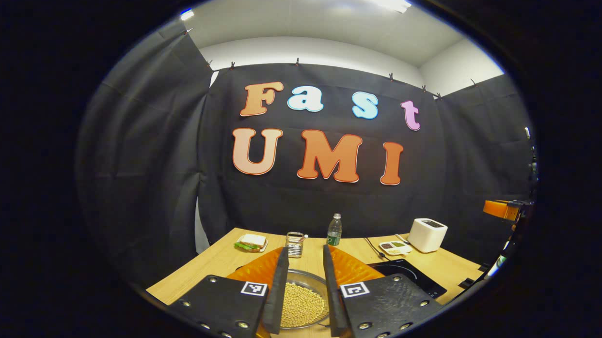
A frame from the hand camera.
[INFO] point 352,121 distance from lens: 85.1cm
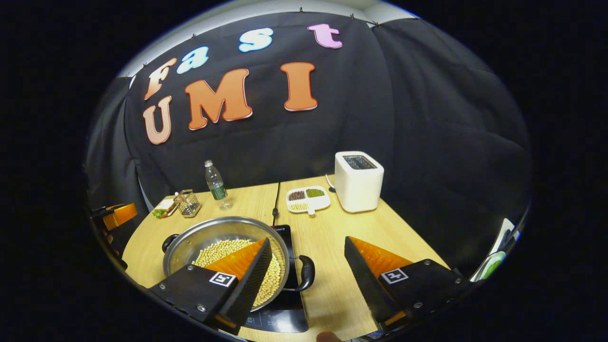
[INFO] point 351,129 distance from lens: 77.4cm
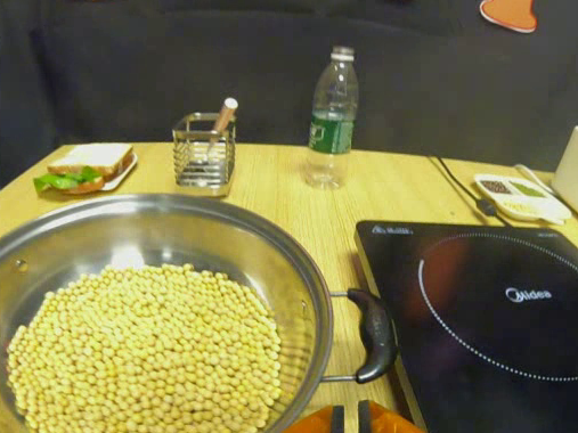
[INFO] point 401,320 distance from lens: 22.8cm
